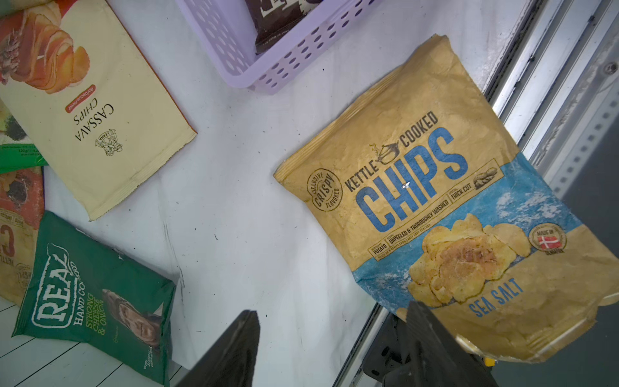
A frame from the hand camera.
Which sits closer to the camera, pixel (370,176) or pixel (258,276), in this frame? pixel (370,176)
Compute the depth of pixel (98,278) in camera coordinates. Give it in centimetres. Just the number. 31.9
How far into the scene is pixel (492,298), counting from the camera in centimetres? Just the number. 21.8
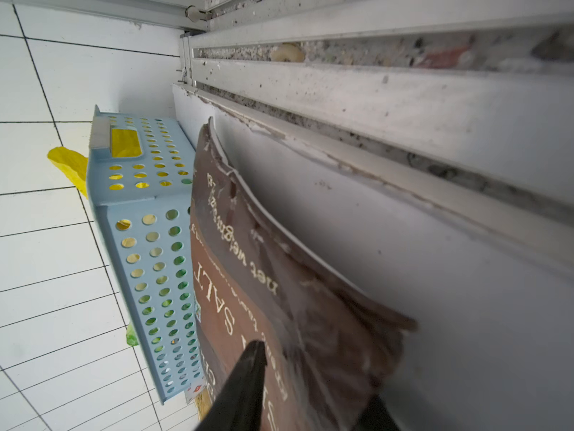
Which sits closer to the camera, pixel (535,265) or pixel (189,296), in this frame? pixel (535,265)
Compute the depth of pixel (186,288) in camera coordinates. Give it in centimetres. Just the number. 22.6
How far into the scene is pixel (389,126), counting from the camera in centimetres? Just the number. 6.4
